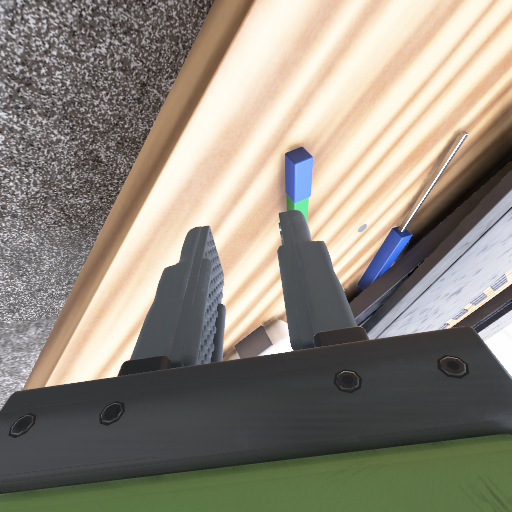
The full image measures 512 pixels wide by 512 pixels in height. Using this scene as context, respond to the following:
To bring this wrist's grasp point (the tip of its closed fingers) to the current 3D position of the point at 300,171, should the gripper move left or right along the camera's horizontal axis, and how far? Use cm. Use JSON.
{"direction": "right", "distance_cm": 4.4}

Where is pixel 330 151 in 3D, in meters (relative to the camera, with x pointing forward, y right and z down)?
(0.340, 0.075, -0.105)

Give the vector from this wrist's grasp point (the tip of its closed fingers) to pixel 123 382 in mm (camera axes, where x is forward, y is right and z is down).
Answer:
(-85, -24, 30)

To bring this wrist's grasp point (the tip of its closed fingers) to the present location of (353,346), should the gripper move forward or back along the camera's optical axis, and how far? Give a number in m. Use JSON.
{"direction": "back", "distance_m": 0.088}

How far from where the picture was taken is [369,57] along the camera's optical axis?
0.281 metres

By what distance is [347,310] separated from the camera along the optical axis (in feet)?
0.286

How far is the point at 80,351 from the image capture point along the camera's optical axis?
15.15 inches

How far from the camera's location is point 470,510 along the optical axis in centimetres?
4.0

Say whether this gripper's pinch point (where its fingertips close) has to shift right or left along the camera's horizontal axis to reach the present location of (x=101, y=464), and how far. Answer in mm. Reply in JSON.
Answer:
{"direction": "left", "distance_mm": 22}

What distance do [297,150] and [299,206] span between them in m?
0.060

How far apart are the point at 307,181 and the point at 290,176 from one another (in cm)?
1.8

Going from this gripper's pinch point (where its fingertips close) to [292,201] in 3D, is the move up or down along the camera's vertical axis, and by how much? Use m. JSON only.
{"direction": "up", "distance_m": 0.051}

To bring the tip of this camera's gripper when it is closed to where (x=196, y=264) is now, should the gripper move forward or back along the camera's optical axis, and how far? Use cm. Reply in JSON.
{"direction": "back", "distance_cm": 3.2}

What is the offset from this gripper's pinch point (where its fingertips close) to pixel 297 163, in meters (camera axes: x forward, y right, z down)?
(0.149, 0.040, -0.078)

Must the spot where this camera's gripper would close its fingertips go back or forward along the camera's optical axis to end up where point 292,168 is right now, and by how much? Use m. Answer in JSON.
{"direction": "forward", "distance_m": 0.156}

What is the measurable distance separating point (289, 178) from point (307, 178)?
0.017 meters

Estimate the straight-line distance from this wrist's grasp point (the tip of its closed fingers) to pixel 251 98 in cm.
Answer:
15.6

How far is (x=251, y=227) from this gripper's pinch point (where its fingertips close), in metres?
0.216

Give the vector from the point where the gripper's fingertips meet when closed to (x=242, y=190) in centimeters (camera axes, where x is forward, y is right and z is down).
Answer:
(16.9, -1.0, -5.8)

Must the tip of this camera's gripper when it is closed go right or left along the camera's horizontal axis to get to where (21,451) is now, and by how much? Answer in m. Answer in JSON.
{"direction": "left", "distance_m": 0.038}
